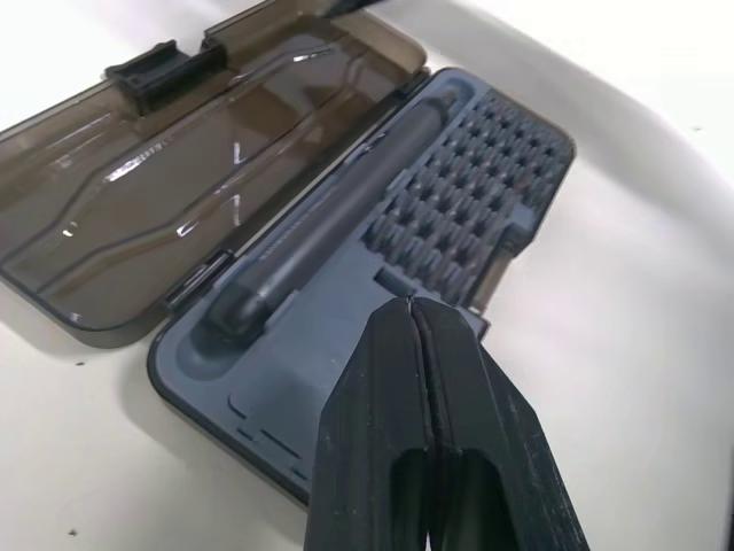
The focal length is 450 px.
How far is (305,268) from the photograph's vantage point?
141 mm

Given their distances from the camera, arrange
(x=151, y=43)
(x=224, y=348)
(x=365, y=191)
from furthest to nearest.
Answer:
(x=151, y=43), (x=365, y=191), (x=224, y=348)

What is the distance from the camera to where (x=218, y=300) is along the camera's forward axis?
12.5 cm

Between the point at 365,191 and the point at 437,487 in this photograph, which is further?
the point at 365,191

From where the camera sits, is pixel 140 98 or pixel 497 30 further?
pixel 497 30

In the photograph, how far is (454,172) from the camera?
18.3cm

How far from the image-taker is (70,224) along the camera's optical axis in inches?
5.76

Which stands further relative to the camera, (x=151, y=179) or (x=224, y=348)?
(x=151, y=179)

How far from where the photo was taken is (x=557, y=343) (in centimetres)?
17.7

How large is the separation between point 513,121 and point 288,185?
4.56 inches

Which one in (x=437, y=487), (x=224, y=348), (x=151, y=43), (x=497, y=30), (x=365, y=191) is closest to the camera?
(x=437, y=487)

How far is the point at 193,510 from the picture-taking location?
0.124 meters

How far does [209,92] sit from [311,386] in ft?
0.449

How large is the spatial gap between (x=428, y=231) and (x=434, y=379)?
0.106 m

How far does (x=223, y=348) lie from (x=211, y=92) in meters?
0.122

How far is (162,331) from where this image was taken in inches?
4.95

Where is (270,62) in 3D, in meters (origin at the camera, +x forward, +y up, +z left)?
(0.210, 0.100, 0.045)

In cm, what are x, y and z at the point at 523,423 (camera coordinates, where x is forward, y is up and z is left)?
(6.3, -2.0, -2.2)

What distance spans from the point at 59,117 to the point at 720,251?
0.307 metres

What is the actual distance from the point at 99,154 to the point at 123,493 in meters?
0.116

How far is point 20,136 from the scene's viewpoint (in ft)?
0.522

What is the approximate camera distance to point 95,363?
0.447ft

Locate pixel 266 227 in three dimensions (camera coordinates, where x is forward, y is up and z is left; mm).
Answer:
(162, 18, 36)
